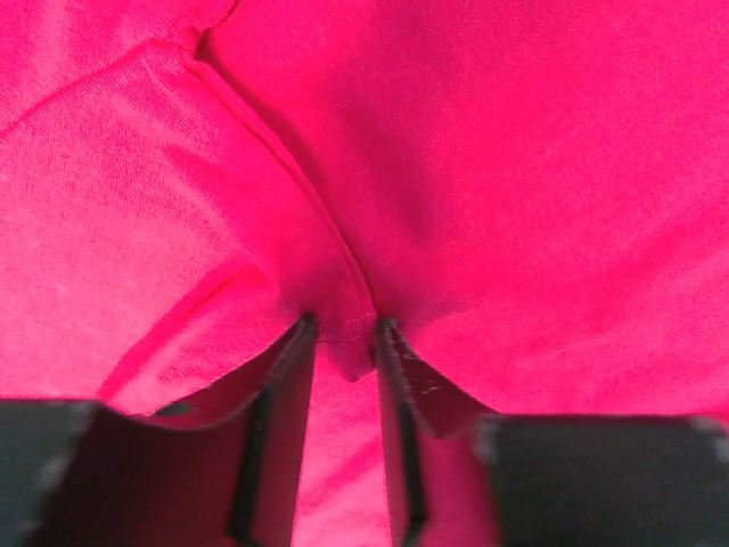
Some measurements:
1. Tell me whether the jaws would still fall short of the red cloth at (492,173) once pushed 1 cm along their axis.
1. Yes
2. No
1. Yes
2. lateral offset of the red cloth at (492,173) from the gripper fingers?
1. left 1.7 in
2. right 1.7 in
2. right 1.7 in
